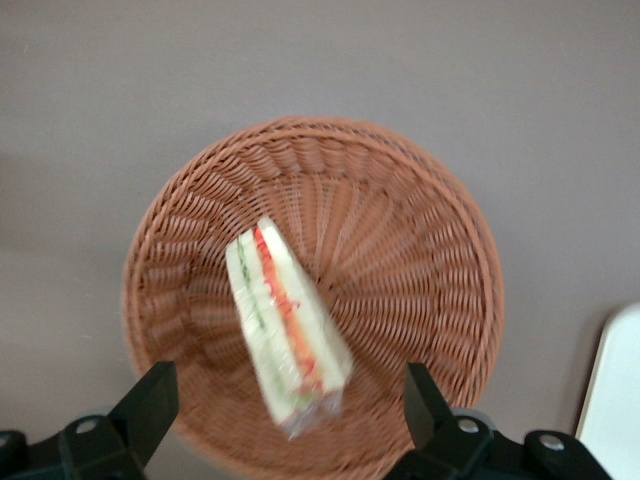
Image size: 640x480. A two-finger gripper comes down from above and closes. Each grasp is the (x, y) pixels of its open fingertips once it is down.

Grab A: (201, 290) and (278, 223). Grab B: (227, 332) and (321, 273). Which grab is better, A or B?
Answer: B

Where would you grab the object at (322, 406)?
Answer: [[232, 340], [324, 286]]

